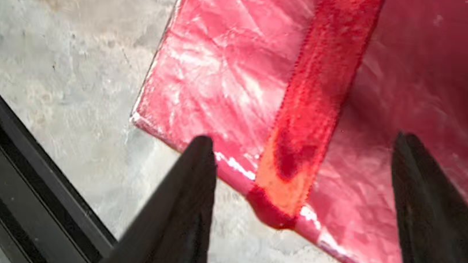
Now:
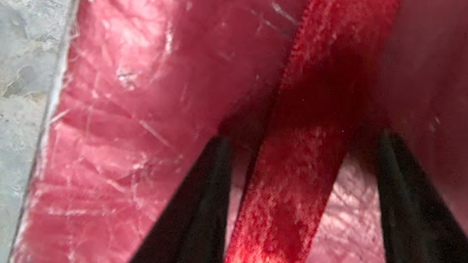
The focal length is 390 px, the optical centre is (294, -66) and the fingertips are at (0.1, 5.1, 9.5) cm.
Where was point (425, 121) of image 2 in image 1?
[430, 17]
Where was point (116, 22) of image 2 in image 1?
out of view
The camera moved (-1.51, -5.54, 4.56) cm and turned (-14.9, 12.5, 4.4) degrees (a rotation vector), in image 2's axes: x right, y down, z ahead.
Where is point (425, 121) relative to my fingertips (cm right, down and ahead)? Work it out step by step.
Same point in image 1: (430, 17)
Lens distortion: small
With the camera's turn undone = (430, 17) rotated by (14.9, -12.5, -4.4) degrees = (340, -94)
Shift in y = -94 - 121 = -215 px
Pixels from centre = -94 - (-66) = -28 px
Depth = (focal length · move down - pixels from centre · move ahead) / shift = (390 · (-5.54) - (-28) · 4.56) / (-215) = (-2160.6 - (-127.68)) / (-215) = -2032.92 / (-215) = 9.5 cm
Right of the camera ≈ 3.2 cm
Down from the camera ≈ 4.2 cm
From the fingertips = (right, down, depth) - fingertips = (3.2, 4.2, 9.5) - (0.1, 5.1, 9.5) = (3.1, -0.9, 0.0) cm
Between the fingers? maybe
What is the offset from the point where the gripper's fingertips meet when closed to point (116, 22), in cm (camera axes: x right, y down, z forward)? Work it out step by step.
Same point in image 1: out of view, so can't triangulate
Depth ≈ 8.8 cm
Right of the camera ≈ -4.0 cm
Down from the camera ≈ 1.8 cm
From the fingertips = (right, down, depth) - fingertips = (-4.0, 1.8, 8.8) - (0.1, 5.1, 9.5) = (-4.1, -3.3, -0.7) cm
Between the fingers? no
